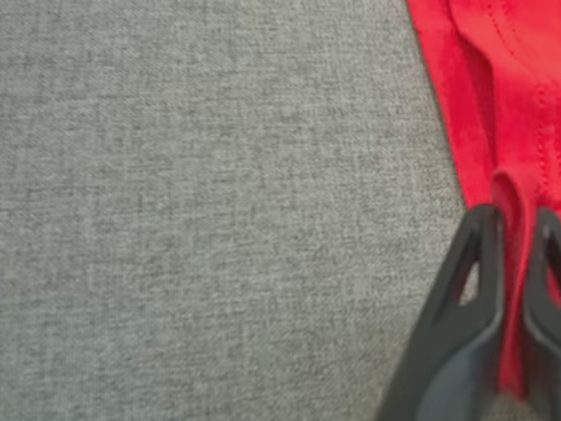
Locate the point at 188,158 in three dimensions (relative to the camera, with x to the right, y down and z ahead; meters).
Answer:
(-0.018, -0.011, 0.147)

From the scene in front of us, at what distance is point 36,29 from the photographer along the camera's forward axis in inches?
6.46

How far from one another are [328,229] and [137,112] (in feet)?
0.162

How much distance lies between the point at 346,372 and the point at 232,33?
8.6 centimetres

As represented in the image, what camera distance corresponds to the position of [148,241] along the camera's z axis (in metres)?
0.140

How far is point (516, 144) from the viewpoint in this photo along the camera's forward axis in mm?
139

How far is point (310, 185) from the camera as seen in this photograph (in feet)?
0.467

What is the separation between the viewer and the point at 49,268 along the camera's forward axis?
0.456 ft

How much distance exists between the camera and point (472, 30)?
0.503ft

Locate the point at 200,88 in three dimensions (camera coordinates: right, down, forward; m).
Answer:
(-0.017, -0.028, 0.155)

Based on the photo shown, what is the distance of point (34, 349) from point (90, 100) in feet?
0.176

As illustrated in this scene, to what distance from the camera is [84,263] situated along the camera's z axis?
0.139 m

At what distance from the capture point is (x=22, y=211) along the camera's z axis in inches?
5.68

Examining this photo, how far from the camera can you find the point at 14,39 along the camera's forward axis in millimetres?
163

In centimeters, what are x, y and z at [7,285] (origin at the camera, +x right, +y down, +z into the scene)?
(-4.9, 1.4, 13.8)
